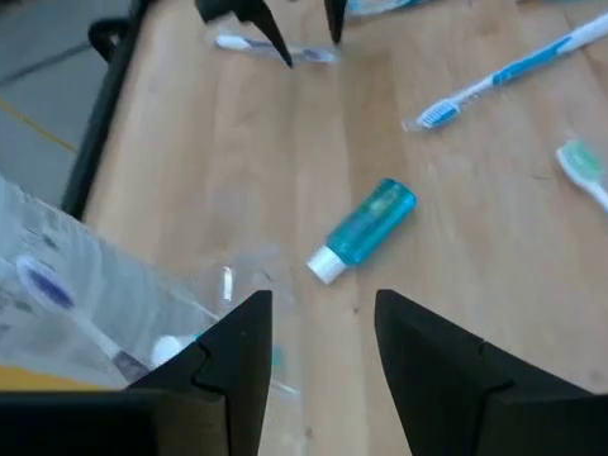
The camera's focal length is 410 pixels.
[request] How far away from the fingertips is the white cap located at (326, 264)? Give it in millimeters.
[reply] 182 mm
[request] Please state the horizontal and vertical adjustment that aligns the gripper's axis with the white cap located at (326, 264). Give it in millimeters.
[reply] right by 20 mm; down by 65 mm
